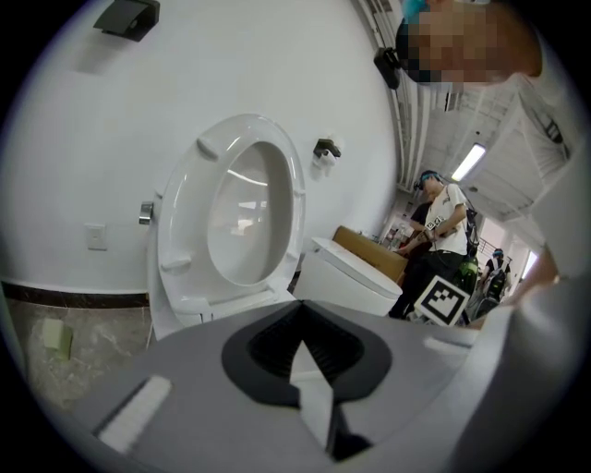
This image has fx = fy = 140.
> which is nearer, the spot at pixel column 220, row 247 or the spot at pixel column 217, row 150
The spot at pixel column 217, row 150
> Where along the depth axis is the spot at pixel column 184, row 156, counting from the camera?
6.2 inches
> quick check: the spot at pixel column 379, row 286 or the spot at pixel column 190, row 221 closer to cam?
The spot at pixel column 190, row 221
> Quick check: how far is the spot at pixel column 184, row 156 from the spot at pixel column 217, row 150?
2.2 inches
> Using depth, how far is the spot at pixel column 220, row 247 from the spot at pixel column 276, row 165?
9.3 inches
> how far away is the spot at pixel column 379, row 286 from the spot at pixel column 212, row 303
30.0 inches
> What's the extra depth of the spot at pixel column 276, row 165 beyond the spot at pixel column 212, row 303?
3.0 inches
